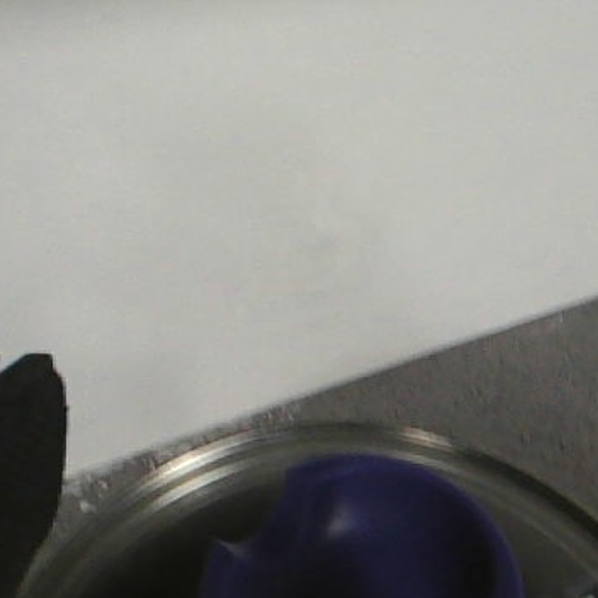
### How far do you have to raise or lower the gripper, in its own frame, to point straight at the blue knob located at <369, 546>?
6.0 centimeters down

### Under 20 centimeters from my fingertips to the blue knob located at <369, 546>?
yep

